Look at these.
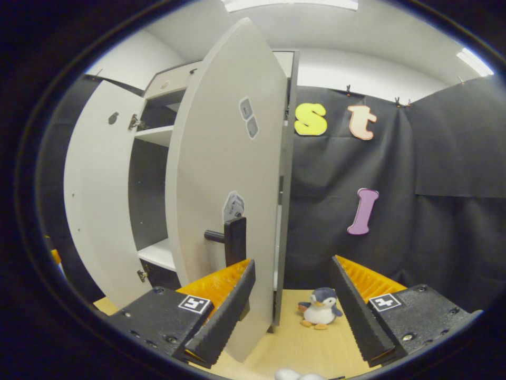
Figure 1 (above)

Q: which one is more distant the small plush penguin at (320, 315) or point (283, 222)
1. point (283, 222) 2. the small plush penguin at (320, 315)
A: 2
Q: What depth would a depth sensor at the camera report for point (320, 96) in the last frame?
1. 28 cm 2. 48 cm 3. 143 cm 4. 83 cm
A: 4
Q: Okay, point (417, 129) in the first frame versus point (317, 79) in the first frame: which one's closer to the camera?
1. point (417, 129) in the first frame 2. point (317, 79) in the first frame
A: 1
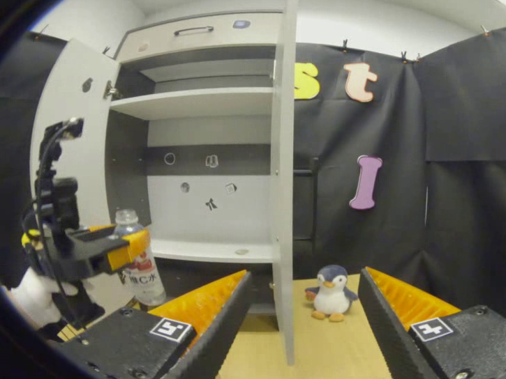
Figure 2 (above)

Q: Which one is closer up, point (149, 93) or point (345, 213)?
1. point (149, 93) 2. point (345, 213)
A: 1
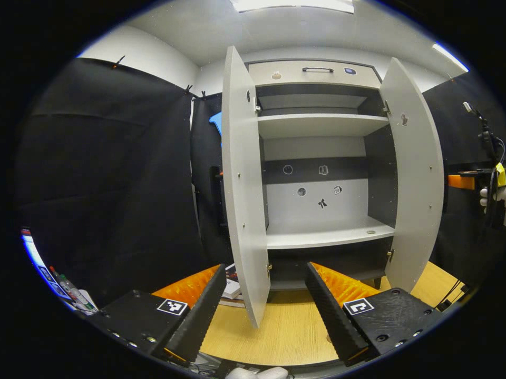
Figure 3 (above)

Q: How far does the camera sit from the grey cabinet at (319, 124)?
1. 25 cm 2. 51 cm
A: 2
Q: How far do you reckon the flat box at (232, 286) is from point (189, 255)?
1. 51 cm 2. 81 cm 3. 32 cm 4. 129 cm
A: 1
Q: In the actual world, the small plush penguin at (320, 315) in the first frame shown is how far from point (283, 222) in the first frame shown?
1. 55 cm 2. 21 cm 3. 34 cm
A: 1
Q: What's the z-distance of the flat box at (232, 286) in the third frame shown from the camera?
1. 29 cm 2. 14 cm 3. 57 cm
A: 3
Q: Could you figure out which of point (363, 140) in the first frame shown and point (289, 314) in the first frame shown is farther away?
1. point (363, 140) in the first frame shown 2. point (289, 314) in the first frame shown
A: 1
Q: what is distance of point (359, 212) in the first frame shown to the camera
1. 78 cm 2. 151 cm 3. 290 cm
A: 1
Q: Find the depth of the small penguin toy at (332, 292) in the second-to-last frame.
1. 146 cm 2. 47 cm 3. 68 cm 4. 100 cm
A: 3
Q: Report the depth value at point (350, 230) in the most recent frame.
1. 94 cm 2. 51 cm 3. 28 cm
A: 2
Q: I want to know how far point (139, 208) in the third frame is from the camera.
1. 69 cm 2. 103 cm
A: 1
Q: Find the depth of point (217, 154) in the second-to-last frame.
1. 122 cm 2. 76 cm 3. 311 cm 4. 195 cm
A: 2
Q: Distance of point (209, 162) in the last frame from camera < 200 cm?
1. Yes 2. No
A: 1
